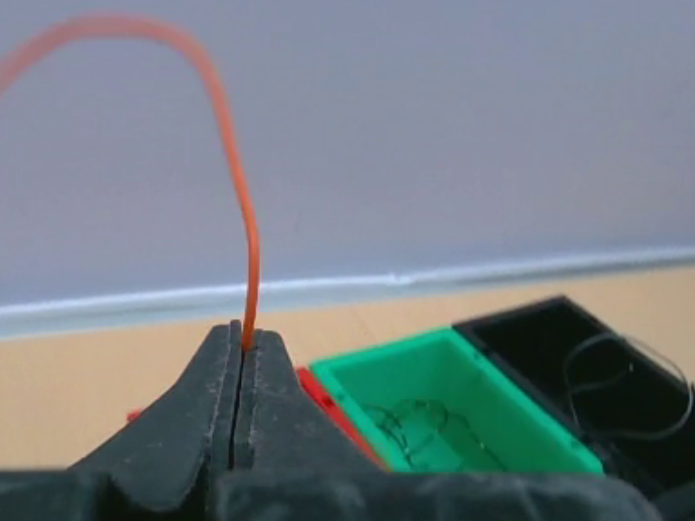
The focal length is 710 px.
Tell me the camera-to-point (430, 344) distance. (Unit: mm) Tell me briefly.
Seen from the camera, point (430, 344) lies at a depth of 503 mm.
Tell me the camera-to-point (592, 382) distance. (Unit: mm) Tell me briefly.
Seen from the camera, point (592, 382) lies at a depth of 563 mm.
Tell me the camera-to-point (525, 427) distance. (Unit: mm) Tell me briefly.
Seen from the camera, point (525, 427) lies at a depth of 462 mm.
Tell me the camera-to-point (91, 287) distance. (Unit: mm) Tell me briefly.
Seen from the camera, point (91, 287) lies at a depth of 597 mm.
